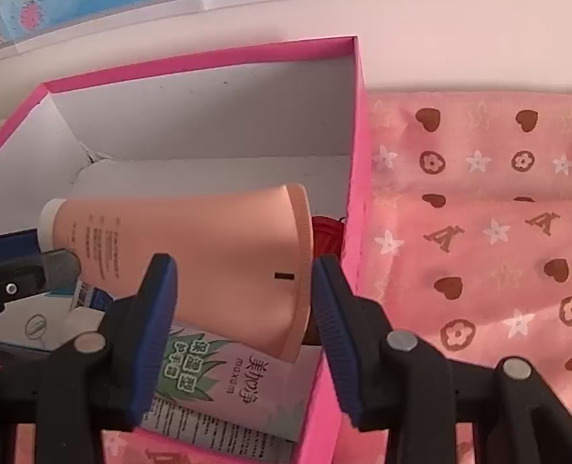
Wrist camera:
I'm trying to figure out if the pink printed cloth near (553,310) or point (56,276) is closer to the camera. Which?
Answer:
Point (56,276)
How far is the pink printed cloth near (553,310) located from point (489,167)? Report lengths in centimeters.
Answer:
Around 13.0 centimeters
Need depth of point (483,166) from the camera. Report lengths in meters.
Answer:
Around 0.289 meters
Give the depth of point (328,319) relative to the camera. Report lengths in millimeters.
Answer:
Around 101 millimeters
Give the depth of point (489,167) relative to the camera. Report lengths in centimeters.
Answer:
Around 28.9 centimeters
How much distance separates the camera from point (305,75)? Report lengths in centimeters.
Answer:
Around 26.2 centimeters
